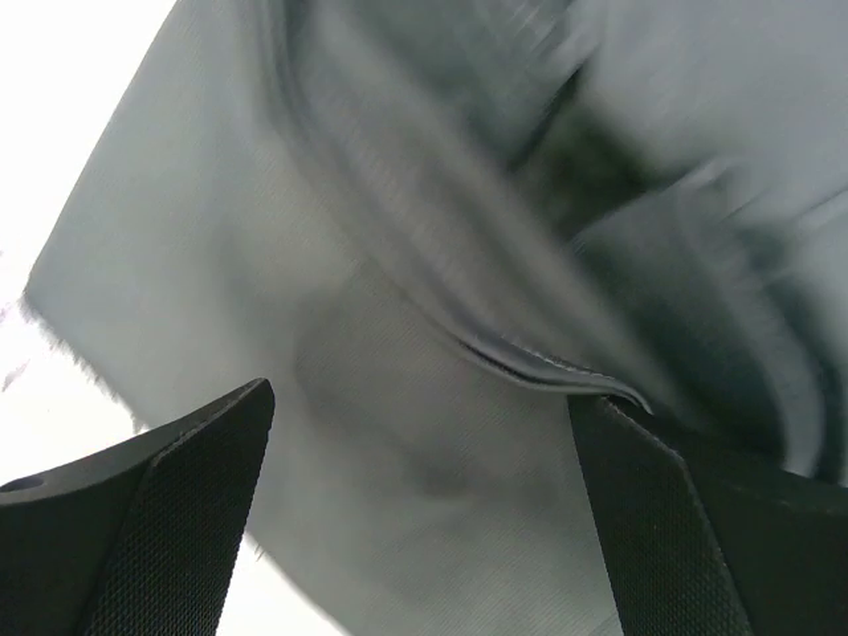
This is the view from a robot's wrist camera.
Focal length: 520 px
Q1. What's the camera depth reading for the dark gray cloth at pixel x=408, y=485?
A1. about 0.175 metres

